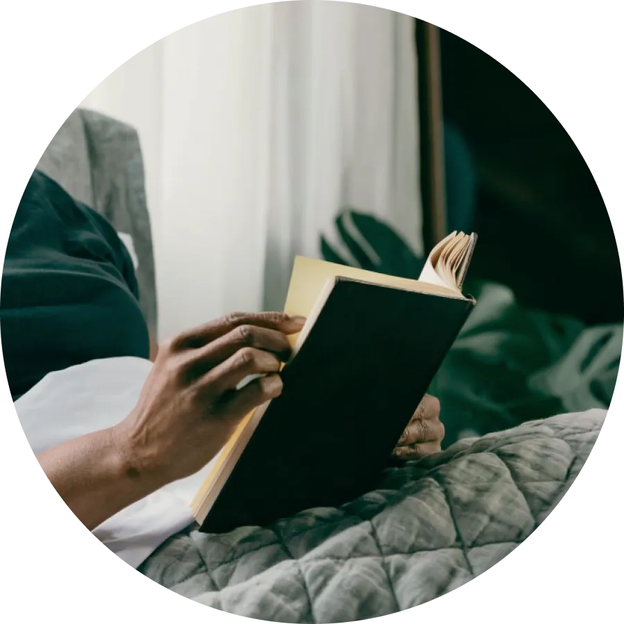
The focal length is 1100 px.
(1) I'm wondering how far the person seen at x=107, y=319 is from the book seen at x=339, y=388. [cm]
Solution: 15.7 cm
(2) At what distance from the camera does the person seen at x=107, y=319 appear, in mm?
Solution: 700 mm
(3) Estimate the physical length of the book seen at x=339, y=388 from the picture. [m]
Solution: 0.231 m
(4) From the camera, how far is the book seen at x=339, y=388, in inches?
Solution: 26.0 in
